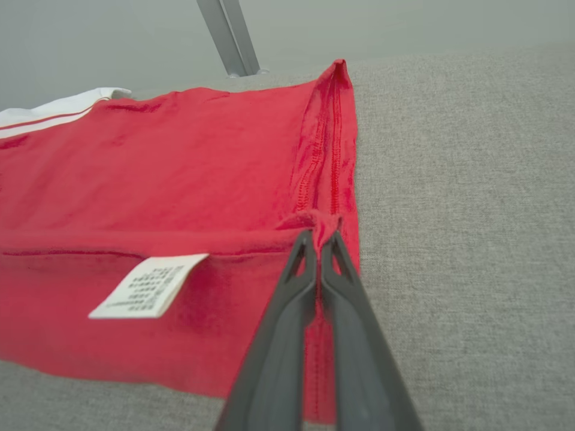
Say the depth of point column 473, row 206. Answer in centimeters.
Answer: 16.3
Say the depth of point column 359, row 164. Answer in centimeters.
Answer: 20.2
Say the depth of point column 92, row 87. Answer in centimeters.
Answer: 73.7
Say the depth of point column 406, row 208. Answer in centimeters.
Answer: 17.1
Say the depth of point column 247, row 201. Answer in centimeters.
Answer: 19.9
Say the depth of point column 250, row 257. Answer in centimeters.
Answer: 15.4
